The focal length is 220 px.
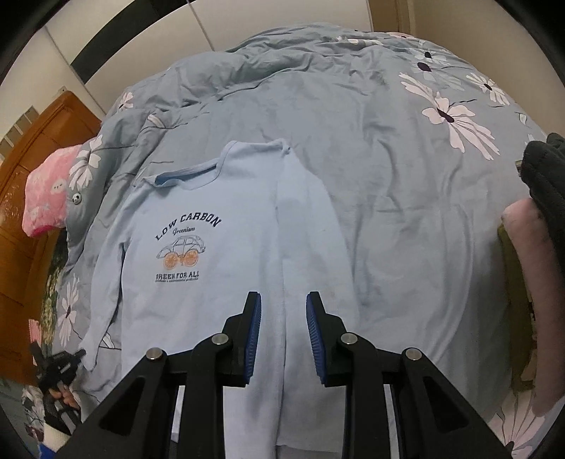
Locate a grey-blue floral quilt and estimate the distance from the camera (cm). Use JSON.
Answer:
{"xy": [406, 198], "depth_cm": 21.8}

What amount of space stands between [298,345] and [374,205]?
0.568ft

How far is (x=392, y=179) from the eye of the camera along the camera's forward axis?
23.2 cm

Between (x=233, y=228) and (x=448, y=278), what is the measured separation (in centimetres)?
26.3

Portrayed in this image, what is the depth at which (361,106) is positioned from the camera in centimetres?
31.9

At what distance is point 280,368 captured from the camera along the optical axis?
196mm

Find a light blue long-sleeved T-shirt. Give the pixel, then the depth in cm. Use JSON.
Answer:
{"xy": [198, 248], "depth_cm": 28.0}

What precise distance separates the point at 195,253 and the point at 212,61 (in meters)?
0.598

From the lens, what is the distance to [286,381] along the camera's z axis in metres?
0.190

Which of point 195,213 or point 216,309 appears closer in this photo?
point 216,309

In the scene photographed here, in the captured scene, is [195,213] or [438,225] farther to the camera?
[195,213]

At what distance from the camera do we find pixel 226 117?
1.437 ft

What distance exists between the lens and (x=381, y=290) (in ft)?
0.646

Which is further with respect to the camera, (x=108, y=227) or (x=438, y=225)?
(x=108, y=227)

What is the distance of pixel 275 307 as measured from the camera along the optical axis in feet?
0.724

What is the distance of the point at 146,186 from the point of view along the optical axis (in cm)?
38.1

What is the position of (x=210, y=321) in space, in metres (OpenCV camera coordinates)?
(-0.084, 0.094, 0.232)

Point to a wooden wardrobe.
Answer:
(31, 148)

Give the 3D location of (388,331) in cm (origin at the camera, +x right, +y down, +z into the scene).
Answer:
(10.3, 8.8, 18.1)

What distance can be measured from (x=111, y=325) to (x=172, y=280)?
17.2 cm

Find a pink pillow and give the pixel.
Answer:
(46,190)
